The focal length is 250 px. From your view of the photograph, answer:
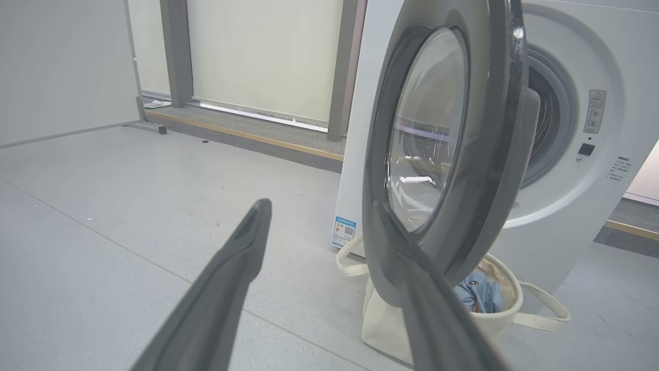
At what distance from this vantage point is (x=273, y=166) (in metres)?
1.30

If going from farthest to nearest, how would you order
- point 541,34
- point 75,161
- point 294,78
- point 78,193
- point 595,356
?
point 294,78 → point 75,161 → point 78,193 → point 595,356 → point 541,34

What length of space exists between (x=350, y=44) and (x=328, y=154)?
538 mm

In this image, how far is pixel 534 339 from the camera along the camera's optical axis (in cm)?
58.0

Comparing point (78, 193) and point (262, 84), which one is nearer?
point (78, 193)

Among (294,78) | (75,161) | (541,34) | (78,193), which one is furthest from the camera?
(294,78)

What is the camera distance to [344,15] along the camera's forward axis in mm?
1168

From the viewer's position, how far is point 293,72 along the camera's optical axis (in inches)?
56.75

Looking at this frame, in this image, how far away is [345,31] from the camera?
3.910 feet

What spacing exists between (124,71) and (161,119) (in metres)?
0.33

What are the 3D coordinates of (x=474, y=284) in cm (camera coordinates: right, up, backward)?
(27.9, -20.0, -46.7)

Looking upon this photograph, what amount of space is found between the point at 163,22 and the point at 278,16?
728mm

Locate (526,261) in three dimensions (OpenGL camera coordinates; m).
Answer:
(0.456, -0.189, -0.558)

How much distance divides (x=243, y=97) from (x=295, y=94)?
1.262 ft

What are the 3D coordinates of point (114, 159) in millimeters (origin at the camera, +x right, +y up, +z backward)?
(-989, 90, -1144)

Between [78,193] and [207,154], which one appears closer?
[78,193]

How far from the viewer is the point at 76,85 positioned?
1158 mm

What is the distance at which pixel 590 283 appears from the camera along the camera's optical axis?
75.0 cm

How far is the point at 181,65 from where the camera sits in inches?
63.77

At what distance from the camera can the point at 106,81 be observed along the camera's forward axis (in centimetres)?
125.8

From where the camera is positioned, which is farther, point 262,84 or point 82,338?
point 262,84

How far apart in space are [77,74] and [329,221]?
4.542 feet

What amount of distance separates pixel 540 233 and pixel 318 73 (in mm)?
1222
